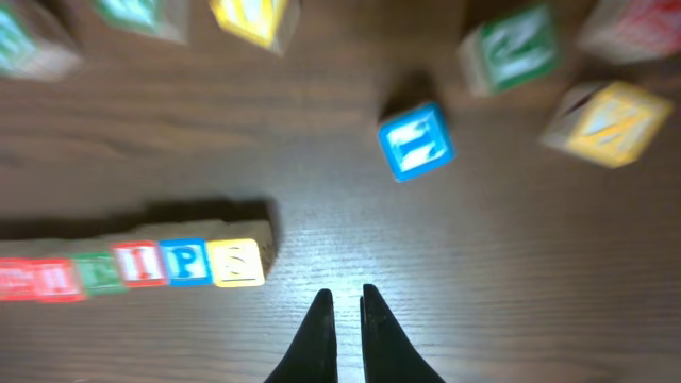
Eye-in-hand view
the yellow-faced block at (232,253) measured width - 3.0cm
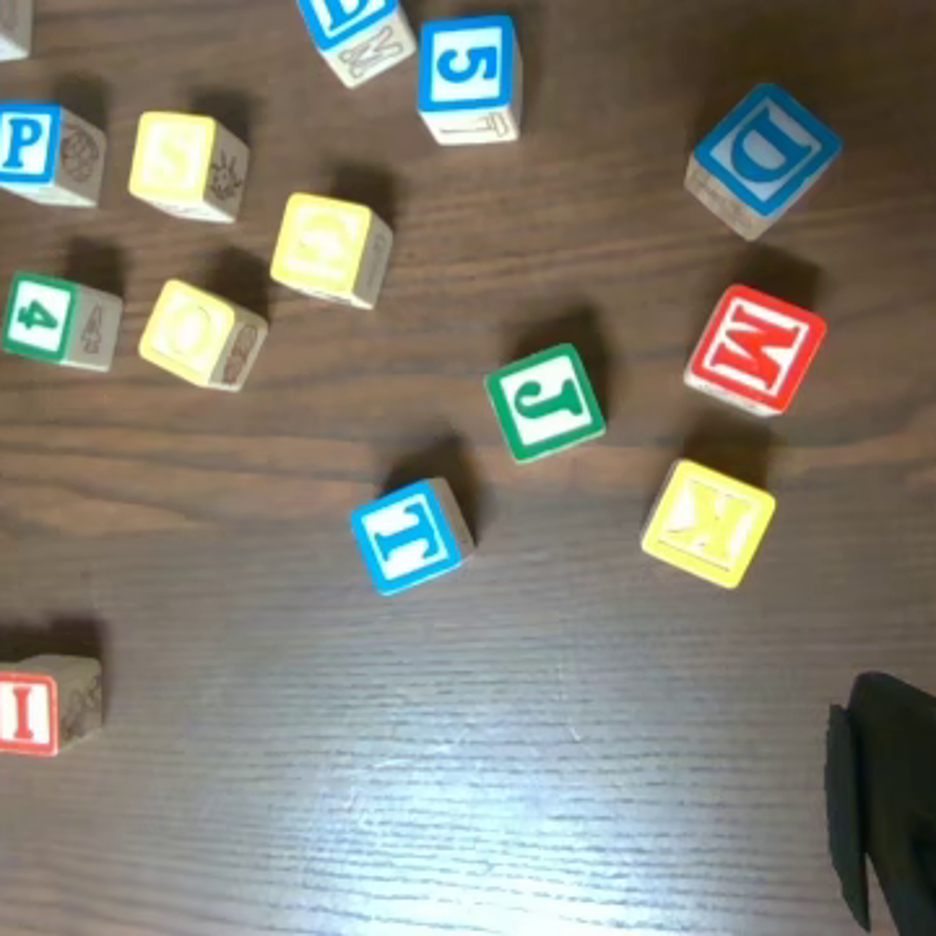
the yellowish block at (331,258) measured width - 3.7cm
